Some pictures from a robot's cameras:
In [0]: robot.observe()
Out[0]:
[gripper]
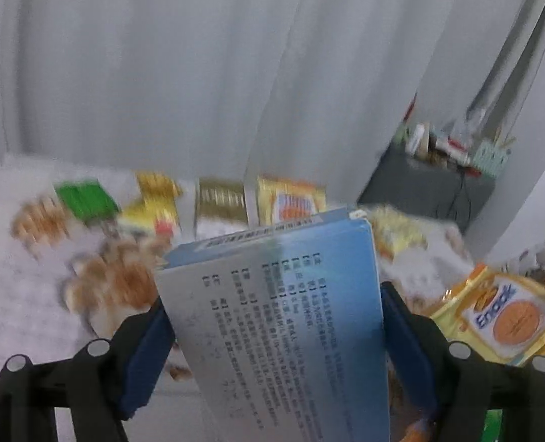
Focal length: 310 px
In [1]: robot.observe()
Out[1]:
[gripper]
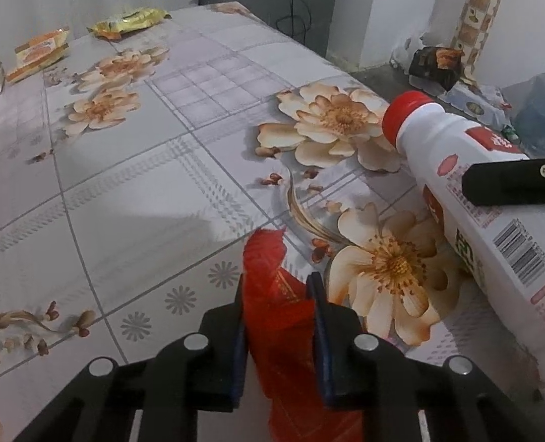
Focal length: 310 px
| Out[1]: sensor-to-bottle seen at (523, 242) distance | 9.6 cm |
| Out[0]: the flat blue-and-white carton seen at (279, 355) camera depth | 9.8 cm |
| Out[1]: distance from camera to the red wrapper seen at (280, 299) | 9.9 cm |
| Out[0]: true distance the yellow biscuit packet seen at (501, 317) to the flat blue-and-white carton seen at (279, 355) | 20.3 cm |
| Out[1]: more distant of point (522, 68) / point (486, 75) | point (486, 75) |
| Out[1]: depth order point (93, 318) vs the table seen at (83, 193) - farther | the table seen at (83, 193) |
